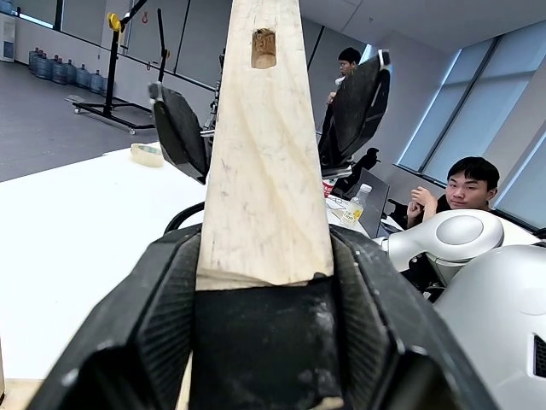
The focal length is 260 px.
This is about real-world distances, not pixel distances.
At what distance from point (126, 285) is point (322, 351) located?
0.05 m

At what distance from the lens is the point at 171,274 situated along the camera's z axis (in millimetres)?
64

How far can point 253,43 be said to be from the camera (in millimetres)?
120

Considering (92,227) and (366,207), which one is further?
(366,207)

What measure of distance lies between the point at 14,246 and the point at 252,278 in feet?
1.78

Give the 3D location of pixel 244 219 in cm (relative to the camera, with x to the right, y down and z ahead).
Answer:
(-0.9, 0.1, 8.3)

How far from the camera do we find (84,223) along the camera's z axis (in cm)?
53.4

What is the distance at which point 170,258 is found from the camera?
6.8 centimetres

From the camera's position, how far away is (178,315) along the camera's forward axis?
0.07 meters

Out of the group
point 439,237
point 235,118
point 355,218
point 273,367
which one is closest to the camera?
point 273,367

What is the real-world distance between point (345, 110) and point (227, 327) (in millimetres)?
101

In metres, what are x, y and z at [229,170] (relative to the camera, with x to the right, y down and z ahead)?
(-0.015, -0.017, 0.090)

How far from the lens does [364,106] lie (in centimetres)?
9.8

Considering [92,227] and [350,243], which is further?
[92,227]

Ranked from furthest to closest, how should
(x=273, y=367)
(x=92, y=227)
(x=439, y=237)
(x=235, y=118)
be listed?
(x=92, y=227) > (x=439, y=237) > (x=235, y=118) > (x=273, y=367)

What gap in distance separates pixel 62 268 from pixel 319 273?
49.9 centimetres

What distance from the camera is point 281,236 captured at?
0.262ft

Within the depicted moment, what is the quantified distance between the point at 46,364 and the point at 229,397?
0.36m

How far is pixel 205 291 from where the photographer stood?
7.5 centimetres

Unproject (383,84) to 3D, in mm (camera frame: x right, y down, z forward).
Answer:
(39, -47, 92)

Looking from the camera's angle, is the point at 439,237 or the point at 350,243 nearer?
the point at 350,243

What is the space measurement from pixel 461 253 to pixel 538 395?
144 mm

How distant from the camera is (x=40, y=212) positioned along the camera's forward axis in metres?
0.52
